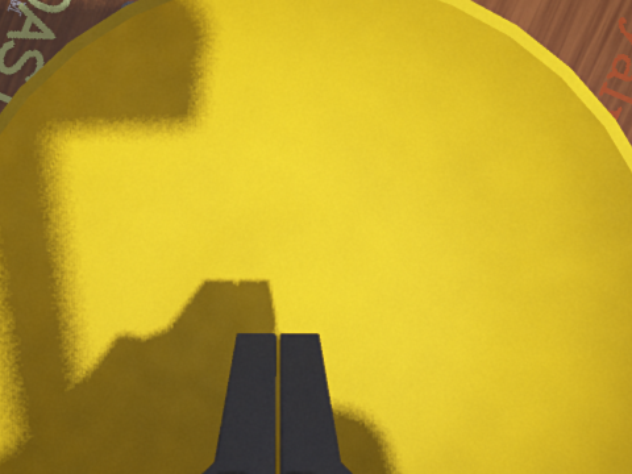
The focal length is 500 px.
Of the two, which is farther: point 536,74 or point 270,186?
point 270,186

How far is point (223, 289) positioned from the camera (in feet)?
0.513

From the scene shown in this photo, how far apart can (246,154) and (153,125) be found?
0.096 feet

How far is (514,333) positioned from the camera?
15.5cm

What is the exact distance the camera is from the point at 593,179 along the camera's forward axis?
13.3 cm

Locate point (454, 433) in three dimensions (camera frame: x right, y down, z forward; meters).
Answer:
(0.043, 0.061, 0.158)

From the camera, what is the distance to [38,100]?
0.384 feet

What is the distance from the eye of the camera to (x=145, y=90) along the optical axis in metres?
0.133

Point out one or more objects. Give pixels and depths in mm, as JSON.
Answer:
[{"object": "bowl", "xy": [306, 215], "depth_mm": 157}]

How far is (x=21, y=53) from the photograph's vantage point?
154mm

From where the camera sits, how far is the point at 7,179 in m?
0.122

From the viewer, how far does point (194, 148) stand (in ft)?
0.486

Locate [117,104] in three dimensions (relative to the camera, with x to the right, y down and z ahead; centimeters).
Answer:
(-5.4, -3.6, 13.2)

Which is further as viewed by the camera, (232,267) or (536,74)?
(232,267)

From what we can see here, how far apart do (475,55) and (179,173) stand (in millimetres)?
89

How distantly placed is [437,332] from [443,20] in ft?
0.300

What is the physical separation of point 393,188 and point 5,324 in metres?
0.119
